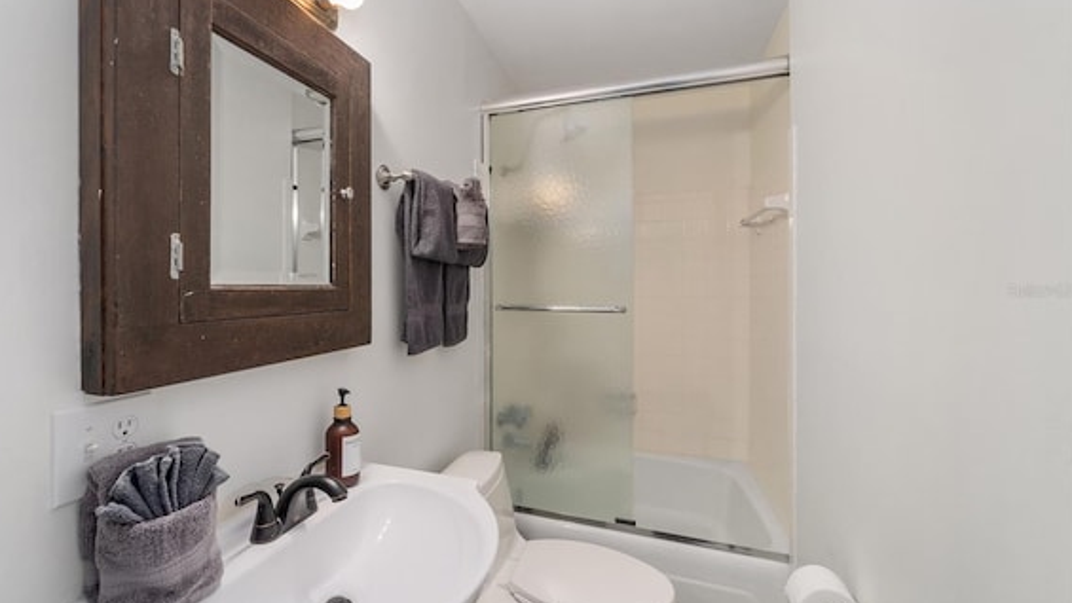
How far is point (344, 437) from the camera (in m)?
0.984
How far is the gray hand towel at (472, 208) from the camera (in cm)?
140.6
